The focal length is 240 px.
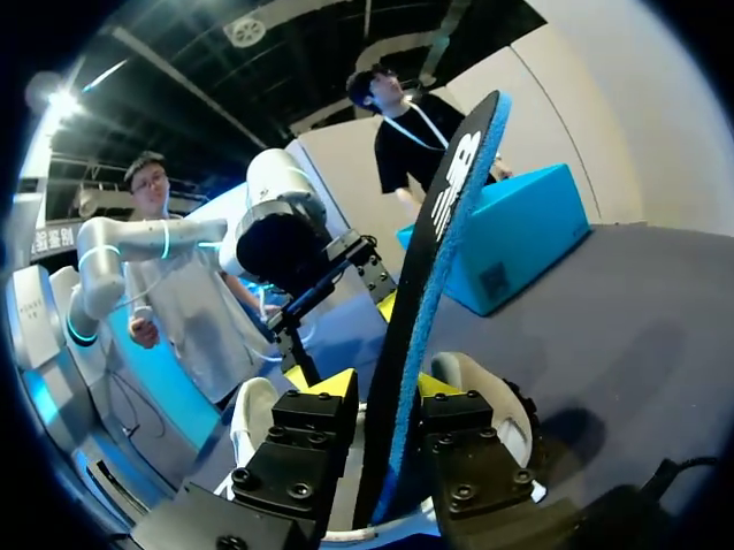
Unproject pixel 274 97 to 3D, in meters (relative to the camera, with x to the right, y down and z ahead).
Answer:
(-1.777, -3.288, 3.361)

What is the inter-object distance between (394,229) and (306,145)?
0.971 m

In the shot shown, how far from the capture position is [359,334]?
533 mm

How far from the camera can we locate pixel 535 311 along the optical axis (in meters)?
0.254

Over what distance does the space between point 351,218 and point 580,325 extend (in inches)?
66.41

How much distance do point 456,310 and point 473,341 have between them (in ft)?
0.348

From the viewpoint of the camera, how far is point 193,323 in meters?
0.647

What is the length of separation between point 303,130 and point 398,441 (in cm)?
553.3

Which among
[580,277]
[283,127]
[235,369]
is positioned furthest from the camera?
[283,127]

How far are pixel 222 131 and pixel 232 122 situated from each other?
0.916 feet

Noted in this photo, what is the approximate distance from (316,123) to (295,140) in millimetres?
3495

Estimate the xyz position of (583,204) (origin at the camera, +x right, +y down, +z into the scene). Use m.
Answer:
(1.789, -0.617, 1.348)

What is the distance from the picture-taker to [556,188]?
0.966ft

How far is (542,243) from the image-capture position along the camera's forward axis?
306 millimetres

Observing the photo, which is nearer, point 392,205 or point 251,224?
point 251,224

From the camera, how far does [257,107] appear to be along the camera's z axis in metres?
3.404

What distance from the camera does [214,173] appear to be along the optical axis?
4206 millimetres

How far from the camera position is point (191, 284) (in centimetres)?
63.8

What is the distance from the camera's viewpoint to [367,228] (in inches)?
70.76

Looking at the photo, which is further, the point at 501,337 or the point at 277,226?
the point at 501,337

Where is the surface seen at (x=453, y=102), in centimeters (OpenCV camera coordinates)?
(77.7, -162.6, 174.5)

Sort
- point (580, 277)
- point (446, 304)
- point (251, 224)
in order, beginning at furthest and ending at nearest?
1. point (446, 304)
2. point (580, 277)
3. point (251, 224)

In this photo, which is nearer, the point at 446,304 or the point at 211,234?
the point at 446,304
